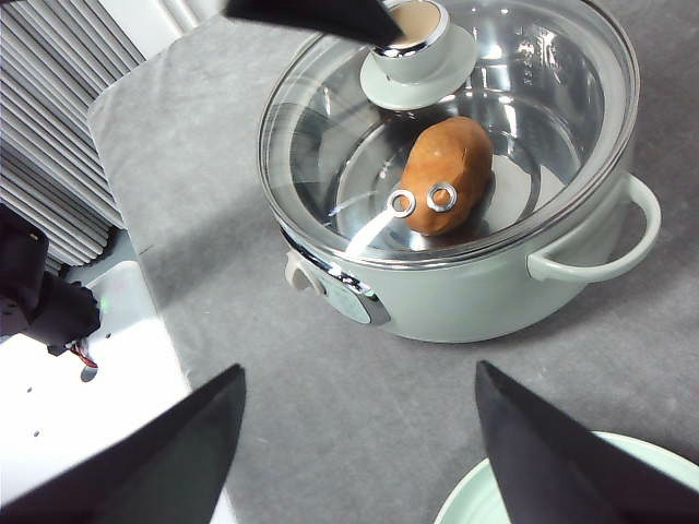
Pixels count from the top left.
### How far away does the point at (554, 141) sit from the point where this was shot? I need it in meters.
0.371m

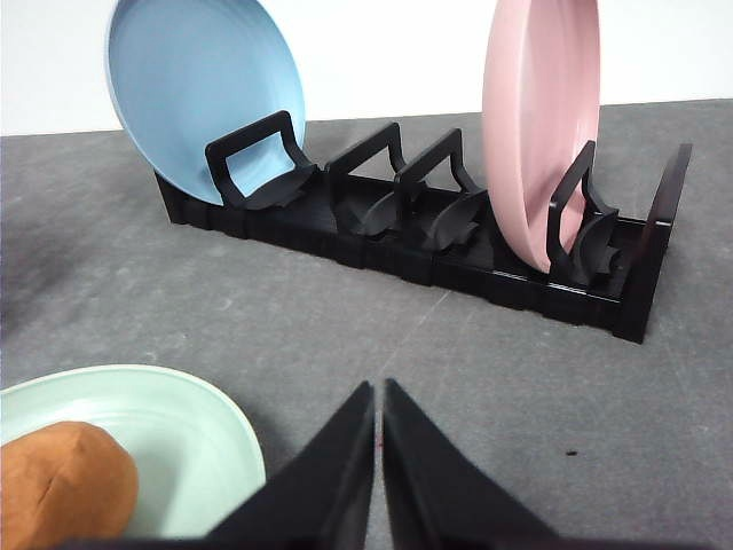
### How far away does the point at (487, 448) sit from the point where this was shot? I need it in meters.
0.249m

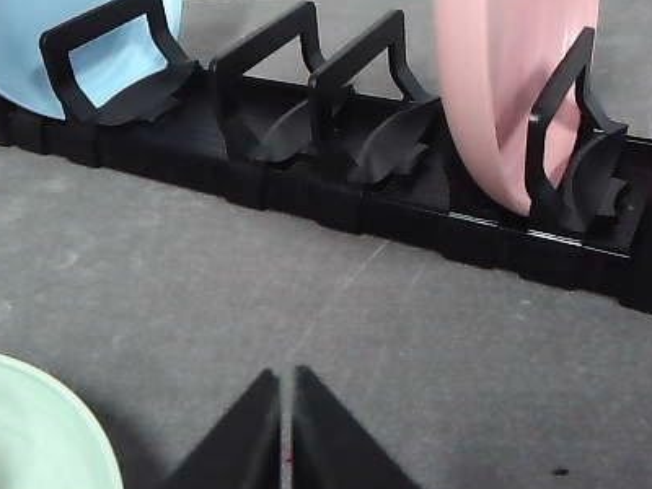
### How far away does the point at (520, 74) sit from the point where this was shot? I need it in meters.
0.375m

